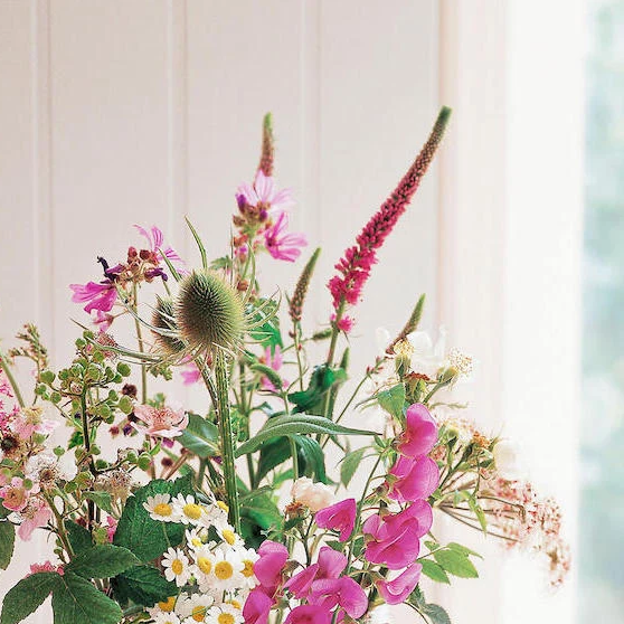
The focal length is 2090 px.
width of the green spiky seed pod located at (209, 314) ... 3.9 centimeters.
width of the green stem located at (227, 441) ... 0.6 centimeters.
length (the pink clustered flower located at (378, 230)) ... 11.9 centimeters.
point-to-point distance the green stem located at (227, 441)–the pink clustered flower located at (378, 230) ... 13.1 centimeters.
the daisy cluster camera distance ... 98.5 centimeters.
